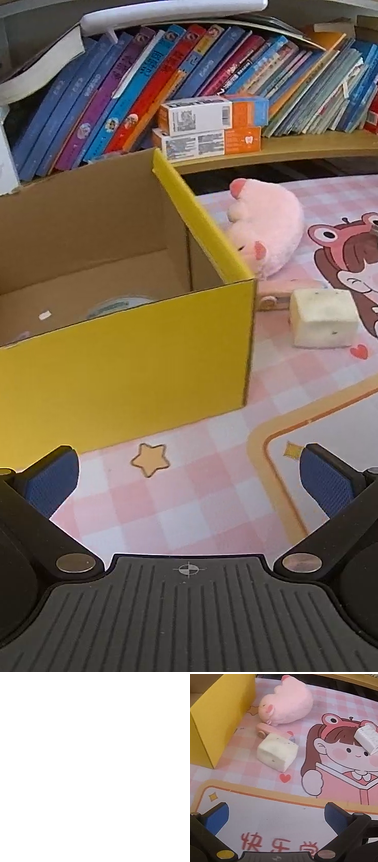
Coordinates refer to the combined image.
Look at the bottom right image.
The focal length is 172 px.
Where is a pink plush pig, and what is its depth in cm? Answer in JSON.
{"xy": [286, 703], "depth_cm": 28.9}
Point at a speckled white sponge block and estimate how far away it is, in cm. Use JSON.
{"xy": [278, 754], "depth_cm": 25.1}
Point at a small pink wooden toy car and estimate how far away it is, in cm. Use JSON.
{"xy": [268, 730], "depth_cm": 28.9}
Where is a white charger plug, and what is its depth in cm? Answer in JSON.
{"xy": [369, 739], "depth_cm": 28.2}
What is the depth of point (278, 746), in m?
0.26
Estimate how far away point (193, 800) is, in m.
0.23
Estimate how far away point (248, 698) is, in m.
0.34
